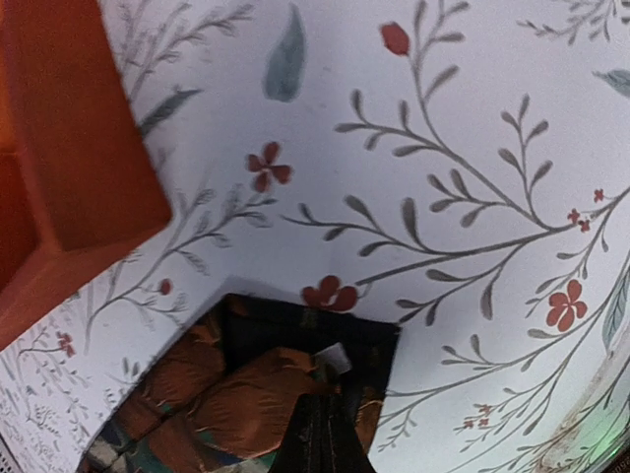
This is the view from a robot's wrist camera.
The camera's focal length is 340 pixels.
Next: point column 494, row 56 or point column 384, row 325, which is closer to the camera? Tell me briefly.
Point column 494, row 56.

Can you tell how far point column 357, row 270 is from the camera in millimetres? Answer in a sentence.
It's roughly 99 millimeters from the lens.

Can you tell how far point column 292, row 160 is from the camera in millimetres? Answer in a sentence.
It's about 97 millimeters away.

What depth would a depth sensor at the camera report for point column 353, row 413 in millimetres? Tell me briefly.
Roughly 101 millimeters from the viewpoint.

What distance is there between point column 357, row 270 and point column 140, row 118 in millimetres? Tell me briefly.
approx 95 millimeters

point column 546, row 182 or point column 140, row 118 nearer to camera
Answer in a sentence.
Point column 546, row 182 is closer to the camera.

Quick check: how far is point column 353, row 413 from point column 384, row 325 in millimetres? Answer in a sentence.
It comes to 32 millimeters.

